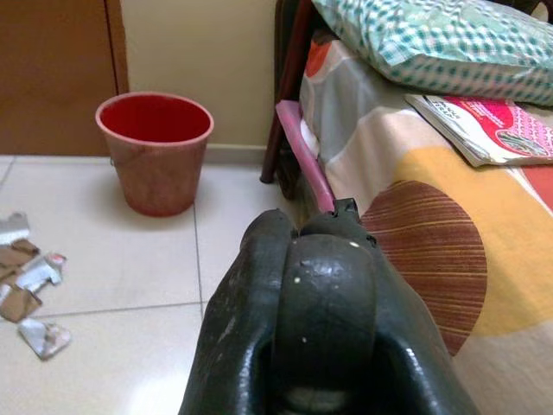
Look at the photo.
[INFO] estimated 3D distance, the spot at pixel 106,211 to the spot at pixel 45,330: 15.0 in.
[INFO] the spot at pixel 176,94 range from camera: 44.2 in.
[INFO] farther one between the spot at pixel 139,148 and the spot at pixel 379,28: The spot at pixel 139,148.
